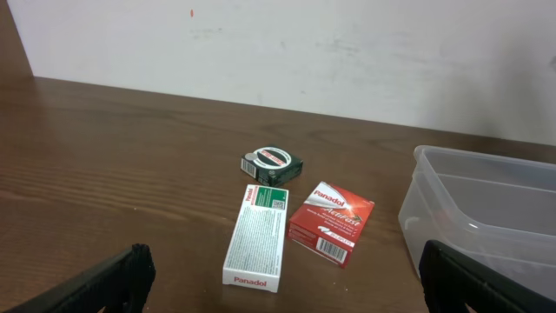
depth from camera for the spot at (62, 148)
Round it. About 0.40 m
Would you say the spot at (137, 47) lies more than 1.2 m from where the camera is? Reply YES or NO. NO
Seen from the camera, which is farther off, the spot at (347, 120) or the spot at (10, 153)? The spot at (347, 120)
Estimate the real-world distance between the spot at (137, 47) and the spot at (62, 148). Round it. About 0.26 m
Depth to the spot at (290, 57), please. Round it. About 0.55 m
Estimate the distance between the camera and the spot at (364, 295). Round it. About 0.26 m
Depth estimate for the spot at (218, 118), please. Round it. About 0.54 m
